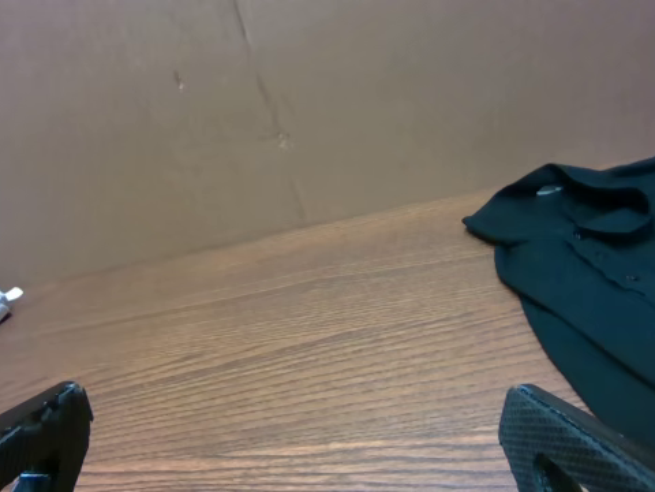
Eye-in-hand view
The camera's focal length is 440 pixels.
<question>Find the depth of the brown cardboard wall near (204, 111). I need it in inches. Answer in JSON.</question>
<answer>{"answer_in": 22.2}</answer>
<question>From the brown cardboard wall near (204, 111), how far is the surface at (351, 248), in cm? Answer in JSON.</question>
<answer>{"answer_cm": 26.0}</answer>
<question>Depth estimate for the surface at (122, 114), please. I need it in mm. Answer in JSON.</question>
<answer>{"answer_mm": 566}</answer>
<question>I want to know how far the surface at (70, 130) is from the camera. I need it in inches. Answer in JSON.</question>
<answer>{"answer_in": 22.8}</answer>
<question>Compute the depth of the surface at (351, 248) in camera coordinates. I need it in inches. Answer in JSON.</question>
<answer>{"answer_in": 21.8}</answer>
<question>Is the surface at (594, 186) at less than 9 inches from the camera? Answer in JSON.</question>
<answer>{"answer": false}</answer>
